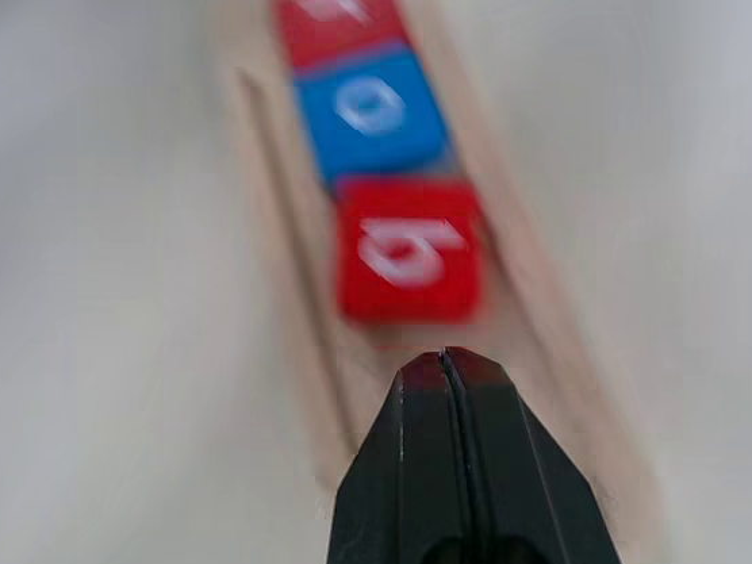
Determine the physical width of the blue block at (371, 108). Roughly is fine. -> 3 cm.
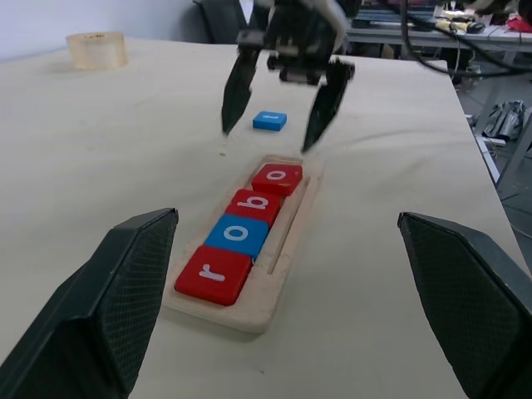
Determine the physical width of the red block at (213, 276). Roughly is fine. -> 3 cm.
